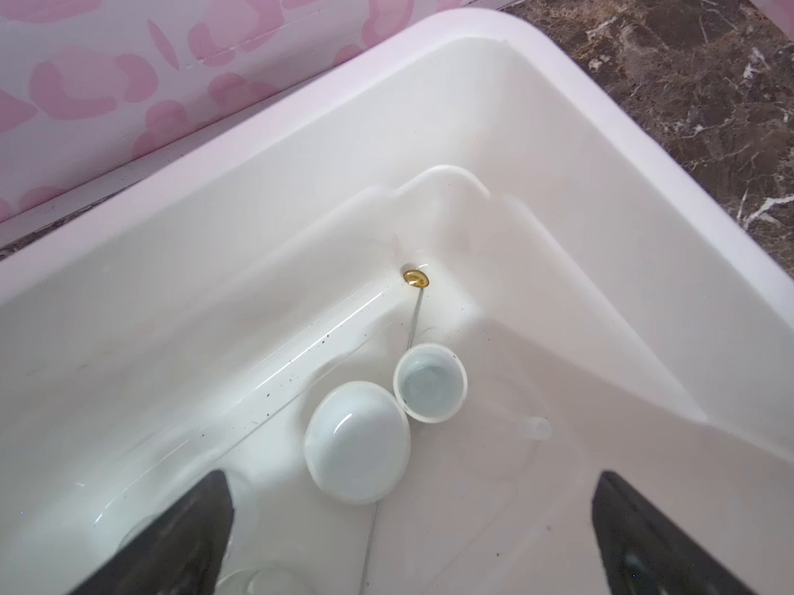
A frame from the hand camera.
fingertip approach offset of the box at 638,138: 7.3 cm
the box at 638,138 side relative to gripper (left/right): Right
